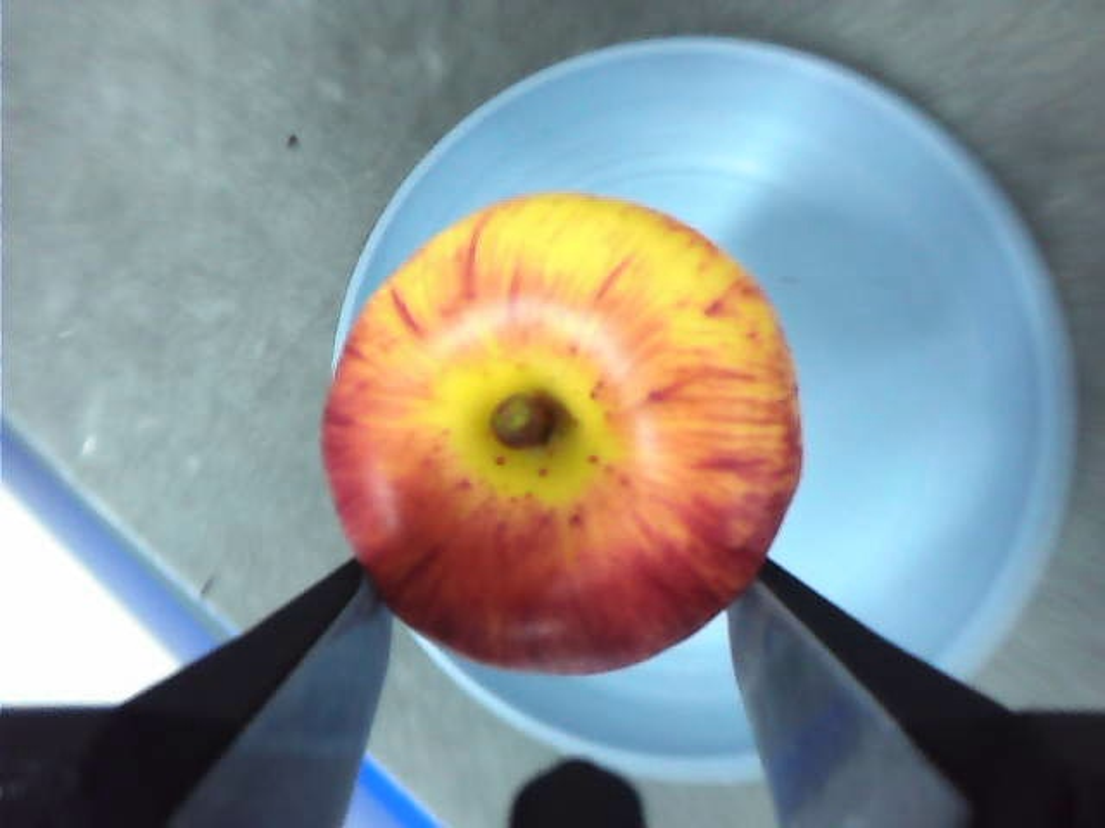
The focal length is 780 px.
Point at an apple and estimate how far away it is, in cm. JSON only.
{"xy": [561, 440], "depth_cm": 10.0}
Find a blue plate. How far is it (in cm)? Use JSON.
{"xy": [900, 268], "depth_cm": 21.0}
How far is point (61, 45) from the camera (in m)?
0.292
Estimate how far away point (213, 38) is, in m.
0.276
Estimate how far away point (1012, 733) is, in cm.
6.3
